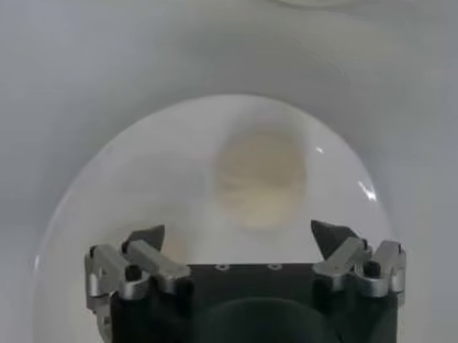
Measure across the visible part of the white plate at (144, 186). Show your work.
Actual span ≈ 27.0 cm
Edges: (39, 257), (349, 149)
Span in the image = √((349 − 39)² + (257 − 149)²) = 328 px
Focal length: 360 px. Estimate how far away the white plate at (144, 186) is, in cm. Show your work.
Distance from the camera = focal length × actual span / span in the image = 360 × 27.0 / 328 = 29.6 cm
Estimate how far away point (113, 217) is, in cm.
28.1
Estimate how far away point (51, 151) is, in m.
0.277
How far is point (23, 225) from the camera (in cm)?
27.0
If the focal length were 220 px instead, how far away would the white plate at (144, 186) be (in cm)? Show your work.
Distance from the camera = focal length × actual span / span in the image = 220 × 27.0 / 328 = 18.1 cm
